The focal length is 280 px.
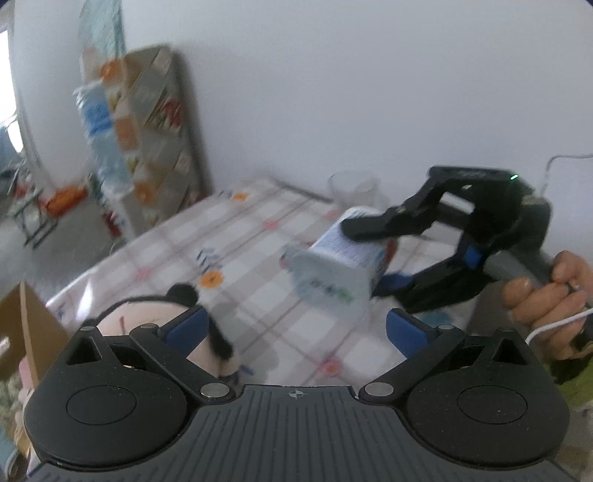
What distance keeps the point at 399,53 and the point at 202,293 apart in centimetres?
41.9

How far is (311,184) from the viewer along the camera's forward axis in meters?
0.534

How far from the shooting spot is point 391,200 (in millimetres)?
430

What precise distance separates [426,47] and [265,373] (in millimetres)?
427

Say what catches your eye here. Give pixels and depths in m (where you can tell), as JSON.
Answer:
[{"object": "patterned cabinet", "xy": [156, 122], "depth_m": 0.569}, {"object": "checked tablecloth", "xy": [259, 237], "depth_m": 0.431}, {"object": "clear glass", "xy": [352, 189]}, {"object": "panda plush", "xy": [148, 315], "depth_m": 0.203}, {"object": "cardboard box", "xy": [22, 334]}, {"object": "yogurt cup", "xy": [334, 260]}]

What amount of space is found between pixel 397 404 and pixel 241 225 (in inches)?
16.71

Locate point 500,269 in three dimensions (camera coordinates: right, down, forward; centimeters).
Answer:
(14.6, 1.8, 16.1)

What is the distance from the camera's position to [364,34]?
0.302 meters

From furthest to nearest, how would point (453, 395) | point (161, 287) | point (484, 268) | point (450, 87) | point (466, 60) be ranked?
1. point (161, 287)
2. point (450, 87)
3. point (466, 60)
4. point (484, 268)
5. point (453, 395)

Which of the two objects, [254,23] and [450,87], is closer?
[450,87]

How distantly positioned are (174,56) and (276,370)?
80.2cm

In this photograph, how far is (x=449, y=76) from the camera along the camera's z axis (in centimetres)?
26.4

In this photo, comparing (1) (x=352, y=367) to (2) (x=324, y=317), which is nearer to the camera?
(1) (x=352, y=367)

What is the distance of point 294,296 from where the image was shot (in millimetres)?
336

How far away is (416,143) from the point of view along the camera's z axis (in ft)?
1.147

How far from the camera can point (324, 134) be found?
451 mm

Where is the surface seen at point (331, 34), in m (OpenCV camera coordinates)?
(0.050, -0.319, 0.331)

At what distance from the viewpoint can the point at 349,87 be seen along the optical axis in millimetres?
370
